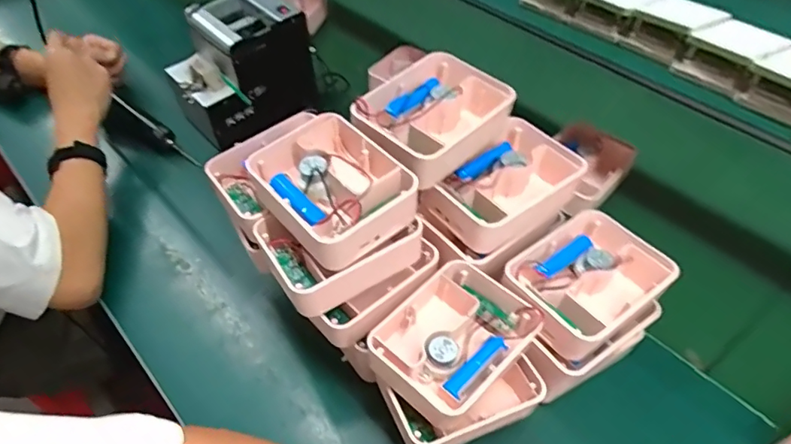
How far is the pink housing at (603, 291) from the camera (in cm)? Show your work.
Edges: (542, 340), (664, 254)
Actual size: about 13.6 cm
Apparent size = sqrt((664 - 542)^2 + (340 - 254)^2) = 149 px
Focal length: about 500 px
Depth = focal length * actual size / apparent size = 500 * 13.6 / 149 = 45.6 cm
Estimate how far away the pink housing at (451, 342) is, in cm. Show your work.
Edges: (496, 281), (403, 398)
Actual size: about 13.1 cm
Apparent size = sqrt((496 - 403)^2 + (398 - 281)^2) = 149 px
Depth = focal length * actual size / apparent size = 500 * 13.1 / 149 = 44.0 cm
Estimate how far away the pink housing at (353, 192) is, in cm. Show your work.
Edges: (286, 134), (387, 241)
Actual size: about 12.6 cm
Apparent size = sqrt((387 - 286)^2 + (241 - 134)^2) = 147 px
Depth = focal length * actual size / apparent size = 500 * 12.6 / 147 = 42.9 cm
